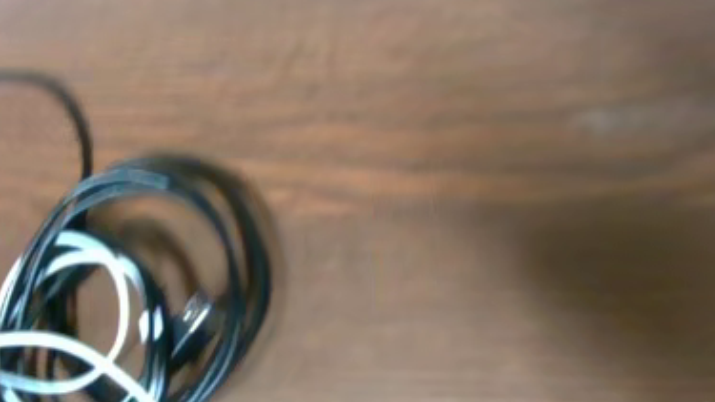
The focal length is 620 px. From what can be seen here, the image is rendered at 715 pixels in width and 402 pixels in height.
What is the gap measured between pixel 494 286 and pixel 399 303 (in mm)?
44

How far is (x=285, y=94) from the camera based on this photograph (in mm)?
348

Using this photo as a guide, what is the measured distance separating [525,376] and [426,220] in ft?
0.283

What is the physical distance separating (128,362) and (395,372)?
5.45 inches

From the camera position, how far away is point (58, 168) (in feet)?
1.211

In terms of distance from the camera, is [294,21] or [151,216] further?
[294,21]

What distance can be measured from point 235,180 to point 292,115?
0.154ft

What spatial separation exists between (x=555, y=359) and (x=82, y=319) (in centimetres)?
24.1

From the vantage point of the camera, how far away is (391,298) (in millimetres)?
289

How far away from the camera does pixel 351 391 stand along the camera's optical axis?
0.908 feet

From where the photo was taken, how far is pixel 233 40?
1.222 feet

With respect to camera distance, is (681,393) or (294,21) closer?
(681,393)

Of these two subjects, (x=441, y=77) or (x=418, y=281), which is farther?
(x=441, y=77)

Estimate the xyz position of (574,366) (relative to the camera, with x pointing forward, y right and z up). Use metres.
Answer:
(0.257, 0.093, -0.071)

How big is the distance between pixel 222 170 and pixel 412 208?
0.109m

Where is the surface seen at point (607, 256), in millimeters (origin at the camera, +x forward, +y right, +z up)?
(272, 111, -25)

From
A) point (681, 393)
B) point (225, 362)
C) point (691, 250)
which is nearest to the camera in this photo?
point (681, 393)

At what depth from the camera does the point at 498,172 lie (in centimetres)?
29.9

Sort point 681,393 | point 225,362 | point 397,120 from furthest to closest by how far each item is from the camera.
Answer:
point 397,120 > point 225,362 > point 681,393

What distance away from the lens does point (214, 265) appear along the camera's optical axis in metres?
0.319

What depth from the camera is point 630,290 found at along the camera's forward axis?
0.865 feet

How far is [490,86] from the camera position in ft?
1.044

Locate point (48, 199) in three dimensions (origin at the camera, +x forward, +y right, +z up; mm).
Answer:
(363, -180, 1)
